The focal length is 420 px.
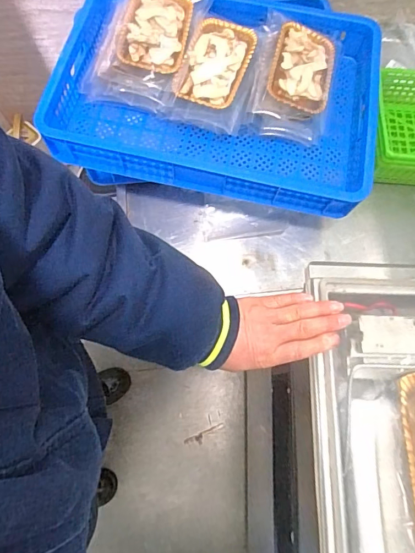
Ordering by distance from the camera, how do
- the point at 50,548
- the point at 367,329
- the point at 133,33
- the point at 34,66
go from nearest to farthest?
the point at 50,548 → the point at 367,329 → the point at 133,33 → the point at 34,66

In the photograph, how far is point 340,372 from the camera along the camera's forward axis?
53.6cm

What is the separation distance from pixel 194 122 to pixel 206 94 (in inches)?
2.25

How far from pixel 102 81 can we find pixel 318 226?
52.8cm

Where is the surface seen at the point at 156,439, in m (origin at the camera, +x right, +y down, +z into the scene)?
(-0.140, 0.446, 1.257)

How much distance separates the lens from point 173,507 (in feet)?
4.01

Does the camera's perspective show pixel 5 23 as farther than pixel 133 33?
Yes

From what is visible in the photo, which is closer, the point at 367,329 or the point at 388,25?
the point at 367,329

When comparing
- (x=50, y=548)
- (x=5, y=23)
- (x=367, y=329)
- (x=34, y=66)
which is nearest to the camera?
(x=50, y=548)

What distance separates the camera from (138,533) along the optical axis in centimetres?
120.6

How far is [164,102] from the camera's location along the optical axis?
766mm

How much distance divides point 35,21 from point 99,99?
1.181 feet

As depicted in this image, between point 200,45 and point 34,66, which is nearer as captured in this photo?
point 200,45

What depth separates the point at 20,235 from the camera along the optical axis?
11.60 inches

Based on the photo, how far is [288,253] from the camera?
0.88 meters

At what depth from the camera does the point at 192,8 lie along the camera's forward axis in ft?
2.62

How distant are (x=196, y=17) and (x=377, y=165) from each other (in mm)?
475

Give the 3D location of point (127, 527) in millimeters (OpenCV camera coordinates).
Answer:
(-207, 643, 1207)

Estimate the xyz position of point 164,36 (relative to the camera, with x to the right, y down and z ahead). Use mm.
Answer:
(-84, -477, 780)

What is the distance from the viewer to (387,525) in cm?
46.0

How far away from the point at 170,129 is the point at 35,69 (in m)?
0.56

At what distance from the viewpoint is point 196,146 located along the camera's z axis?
0.81 meters

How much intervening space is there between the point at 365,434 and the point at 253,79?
61.9cm
